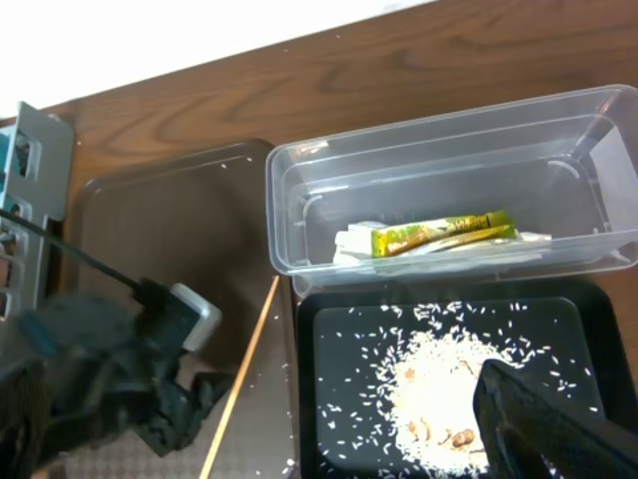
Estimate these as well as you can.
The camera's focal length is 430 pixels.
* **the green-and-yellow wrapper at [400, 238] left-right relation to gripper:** right
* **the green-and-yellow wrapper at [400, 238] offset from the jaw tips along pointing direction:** 32 cm
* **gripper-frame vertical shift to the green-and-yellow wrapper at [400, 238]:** 11 cm down
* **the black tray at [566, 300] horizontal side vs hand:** right
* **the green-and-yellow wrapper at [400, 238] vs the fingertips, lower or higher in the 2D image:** higher
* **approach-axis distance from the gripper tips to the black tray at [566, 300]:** 27 cm
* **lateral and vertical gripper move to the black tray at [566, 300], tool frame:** 29 cm right, 15 cm down
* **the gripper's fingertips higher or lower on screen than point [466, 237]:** lower
